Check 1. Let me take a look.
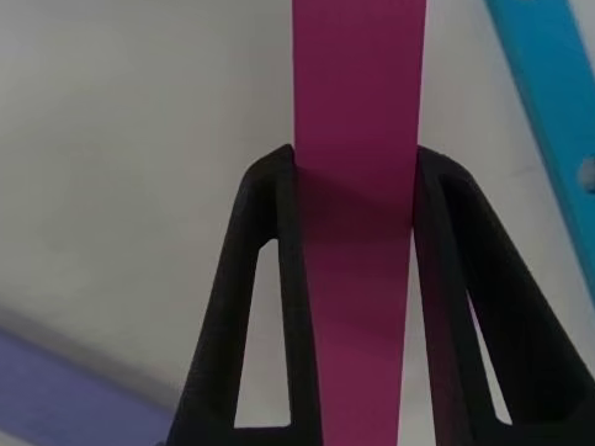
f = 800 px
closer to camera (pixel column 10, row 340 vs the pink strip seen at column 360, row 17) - The pink strip seen at column 360, row 17.
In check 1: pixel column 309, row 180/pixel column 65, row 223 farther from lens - Pixel column 65, row 223.
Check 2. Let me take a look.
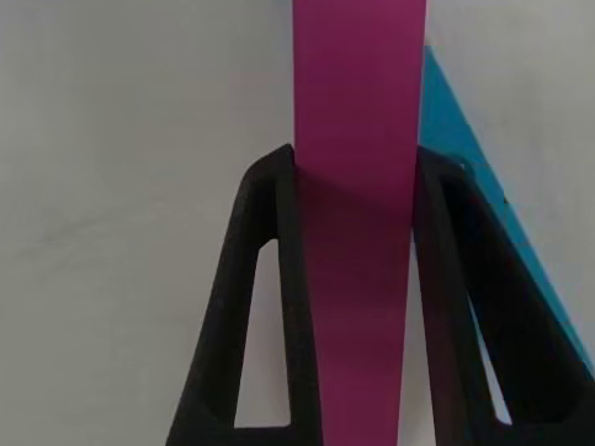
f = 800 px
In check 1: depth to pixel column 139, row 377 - 181 mm.
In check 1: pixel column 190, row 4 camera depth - 181 mm.
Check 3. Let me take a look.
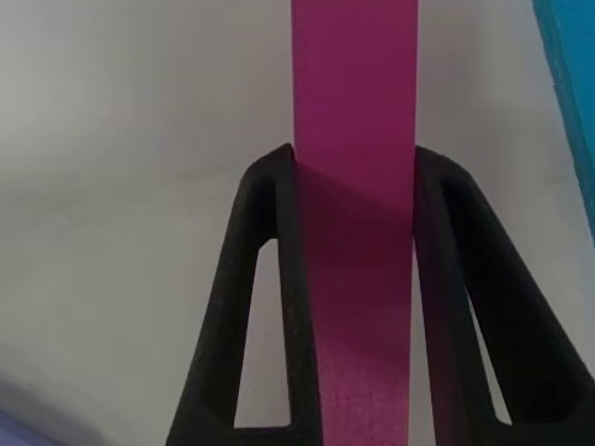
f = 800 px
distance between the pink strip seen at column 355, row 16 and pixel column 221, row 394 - 53 mm.
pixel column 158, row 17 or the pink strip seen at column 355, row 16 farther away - Pixel column 158, row 17.
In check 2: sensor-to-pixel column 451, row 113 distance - 169 mm.
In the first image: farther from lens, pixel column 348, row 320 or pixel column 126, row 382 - Pixel column 126, row 382.
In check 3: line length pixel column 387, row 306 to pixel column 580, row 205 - 58 mm.
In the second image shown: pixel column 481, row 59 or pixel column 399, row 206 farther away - Pixel column 481, row 59.
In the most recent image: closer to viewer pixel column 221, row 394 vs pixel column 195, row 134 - Pixel column 221, row 394.
